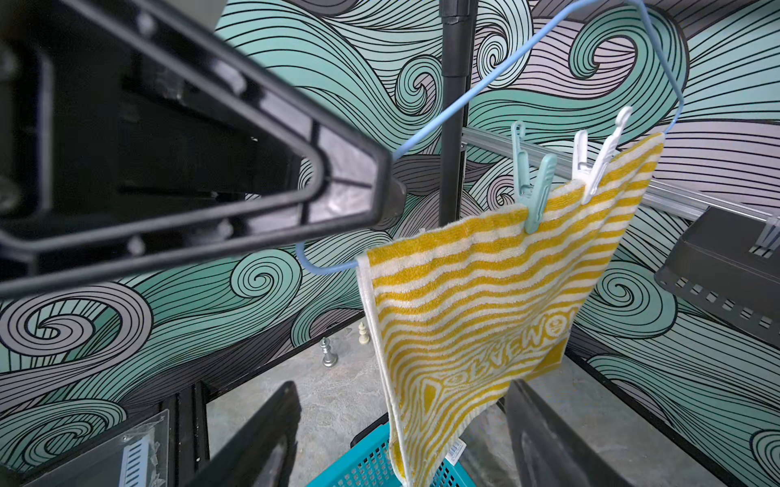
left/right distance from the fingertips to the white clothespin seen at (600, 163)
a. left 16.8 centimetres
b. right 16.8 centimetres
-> b
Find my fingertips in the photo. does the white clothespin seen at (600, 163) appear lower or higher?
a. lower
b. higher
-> b
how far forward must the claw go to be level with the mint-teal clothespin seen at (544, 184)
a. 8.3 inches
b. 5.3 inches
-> b
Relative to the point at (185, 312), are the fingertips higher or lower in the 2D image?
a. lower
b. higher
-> a
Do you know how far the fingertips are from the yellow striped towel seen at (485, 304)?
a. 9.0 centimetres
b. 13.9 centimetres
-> b
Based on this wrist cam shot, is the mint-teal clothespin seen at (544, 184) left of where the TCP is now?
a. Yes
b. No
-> b
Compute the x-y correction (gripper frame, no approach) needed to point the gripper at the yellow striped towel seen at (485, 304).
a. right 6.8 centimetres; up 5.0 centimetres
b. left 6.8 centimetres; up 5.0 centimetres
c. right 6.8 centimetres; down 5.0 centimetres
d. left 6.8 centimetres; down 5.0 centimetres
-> c
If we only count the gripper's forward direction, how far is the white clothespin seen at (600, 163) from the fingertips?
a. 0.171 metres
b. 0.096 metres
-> a
